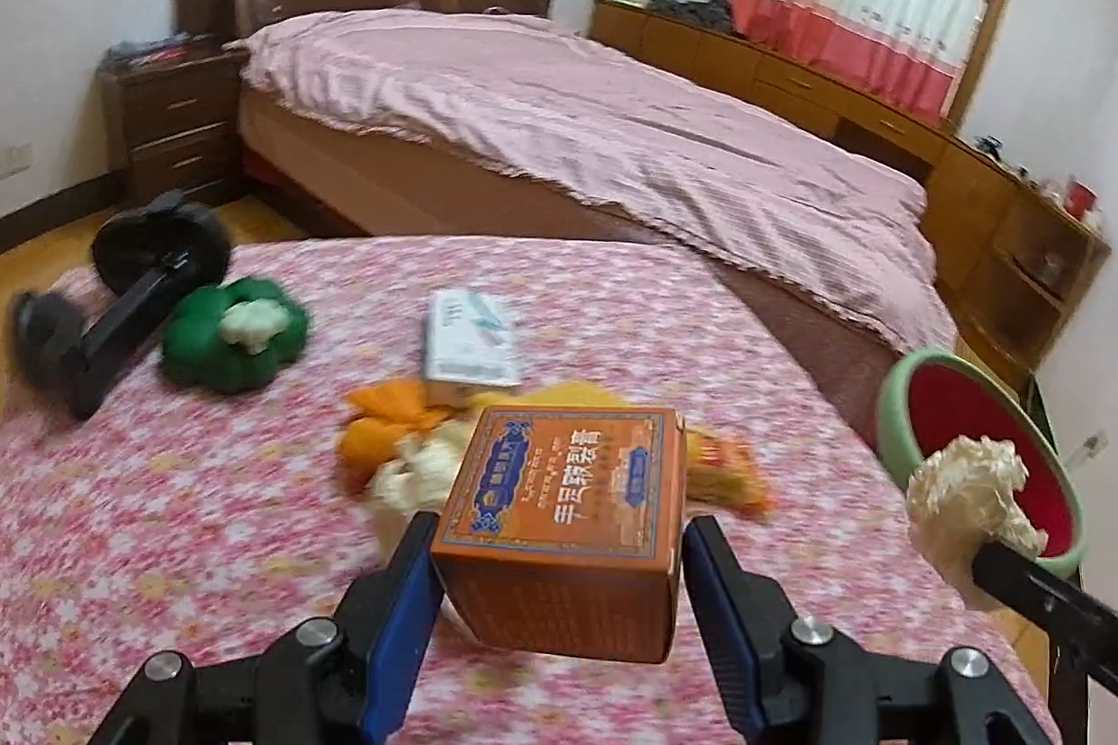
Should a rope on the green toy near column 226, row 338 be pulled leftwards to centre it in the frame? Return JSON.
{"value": "no"}

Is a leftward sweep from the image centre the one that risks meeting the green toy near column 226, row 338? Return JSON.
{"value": "yes"}

